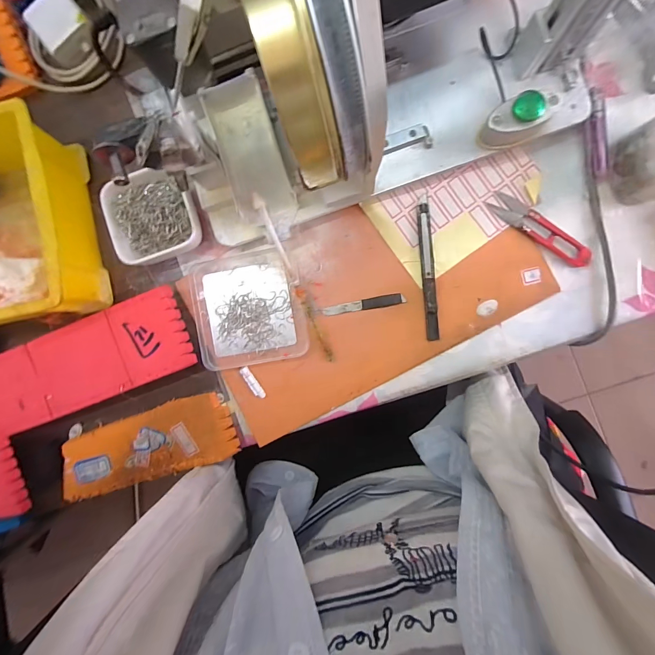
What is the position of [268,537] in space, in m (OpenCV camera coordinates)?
(-0.049, 0.176, 0.286)

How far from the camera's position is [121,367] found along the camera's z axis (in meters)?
0.33

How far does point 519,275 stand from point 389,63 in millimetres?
222

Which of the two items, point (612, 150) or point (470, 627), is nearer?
point (470, 627)

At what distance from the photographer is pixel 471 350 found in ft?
1.05

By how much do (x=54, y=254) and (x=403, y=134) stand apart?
0.32 metres

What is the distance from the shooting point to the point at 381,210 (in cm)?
32.5

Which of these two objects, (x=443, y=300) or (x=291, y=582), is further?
(x=443, y=300)

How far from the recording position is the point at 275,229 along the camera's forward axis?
311 mm

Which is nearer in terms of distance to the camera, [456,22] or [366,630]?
[366,630]

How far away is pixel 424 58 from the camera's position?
0.31 m

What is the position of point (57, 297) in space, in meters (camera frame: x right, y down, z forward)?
(-0.225, -0.025, 0.286)

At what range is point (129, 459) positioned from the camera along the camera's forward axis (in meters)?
0.35

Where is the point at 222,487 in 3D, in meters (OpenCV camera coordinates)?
(-0.104, 0.159, 0.340)

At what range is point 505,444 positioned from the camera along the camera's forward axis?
0.30 metres

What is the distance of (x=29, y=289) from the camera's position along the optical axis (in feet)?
1.07

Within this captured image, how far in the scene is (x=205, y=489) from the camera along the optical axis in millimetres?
319

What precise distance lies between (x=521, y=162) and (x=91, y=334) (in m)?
0.44

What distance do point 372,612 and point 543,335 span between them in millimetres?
265

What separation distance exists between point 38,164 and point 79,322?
13.9 cm

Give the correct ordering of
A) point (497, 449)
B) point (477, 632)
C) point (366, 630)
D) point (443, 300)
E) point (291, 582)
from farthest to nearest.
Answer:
point (443, 300), point (497, 449), point (291, 582), point (366, 630), point (477, 632)

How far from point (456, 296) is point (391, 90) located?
194 millimetres

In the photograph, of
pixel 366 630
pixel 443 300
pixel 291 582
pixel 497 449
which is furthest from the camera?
pixel 443 300
